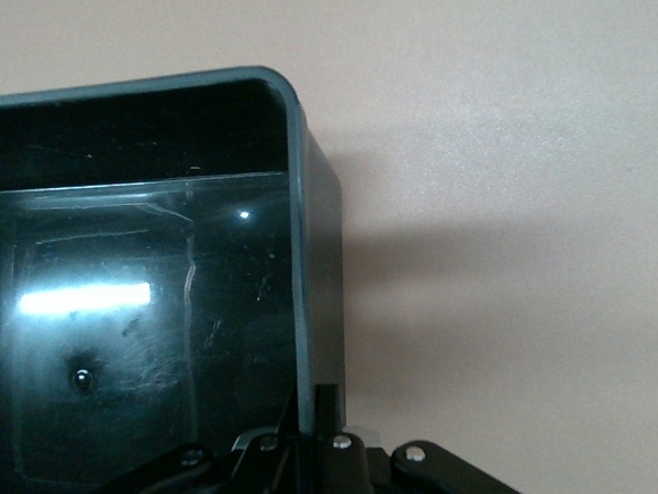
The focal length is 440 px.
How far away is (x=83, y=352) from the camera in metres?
0.251

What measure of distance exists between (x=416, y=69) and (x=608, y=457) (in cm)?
23.4

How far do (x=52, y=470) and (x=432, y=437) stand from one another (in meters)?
0.218

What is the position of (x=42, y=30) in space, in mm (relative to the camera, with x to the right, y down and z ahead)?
(-182, -138, 284)

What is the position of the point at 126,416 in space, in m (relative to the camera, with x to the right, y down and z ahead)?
(-0.113, 0.094, 0.246)

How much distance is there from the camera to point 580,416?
9.12 inches

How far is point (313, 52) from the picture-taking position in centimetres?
24.4

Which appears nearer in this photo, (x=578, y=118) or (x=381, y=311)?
(x=578, y=118)

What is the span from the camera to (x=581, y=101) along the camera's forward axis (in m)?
0.214

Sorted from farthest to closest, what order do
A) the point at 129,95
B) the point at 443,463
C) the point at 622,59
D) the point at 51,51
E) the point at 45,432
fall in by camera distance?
the point at 51,51 > the point at 45,432 > the point at 622,59 > the point at 129,95 > the point at 443,463

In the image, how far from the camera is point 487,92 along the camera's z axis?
224mm

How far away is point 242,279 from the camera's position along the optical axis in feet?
0.773

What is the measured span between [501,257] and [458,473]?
0.153 m

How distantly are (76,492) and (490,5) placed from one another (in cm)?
34.5

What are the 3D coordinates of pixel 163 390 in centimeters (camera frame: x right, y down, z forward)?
(-9.1, 7.9, 24.2)

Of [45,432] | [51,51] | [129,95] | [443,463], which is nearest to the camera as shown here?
[443,463]

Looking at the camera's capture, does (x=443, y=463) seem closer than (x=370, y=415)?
Yes

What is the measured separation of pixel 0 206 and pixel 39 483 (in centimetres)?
15.9

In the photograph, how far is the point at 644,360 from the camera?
22.1 cm

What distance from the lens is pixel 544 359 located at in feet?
0.764

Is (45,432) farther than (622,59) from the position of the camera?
Yes

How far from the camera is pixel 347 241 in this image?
0.254 m

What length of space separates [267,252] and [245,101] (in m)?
0.109
